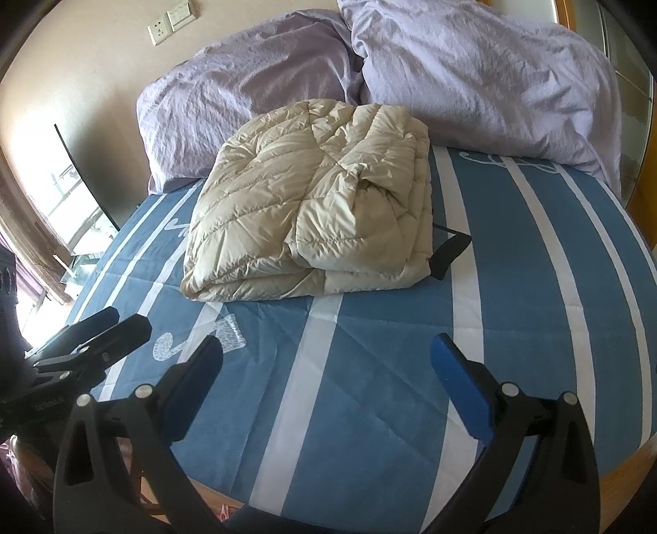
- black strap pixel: (x=449, y=251)
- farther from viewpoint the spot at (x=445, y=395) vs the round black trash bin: No round black trash bin in view.
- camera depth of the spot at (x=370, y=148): 229 mm.
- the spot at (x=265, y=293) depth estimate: 225 mm.
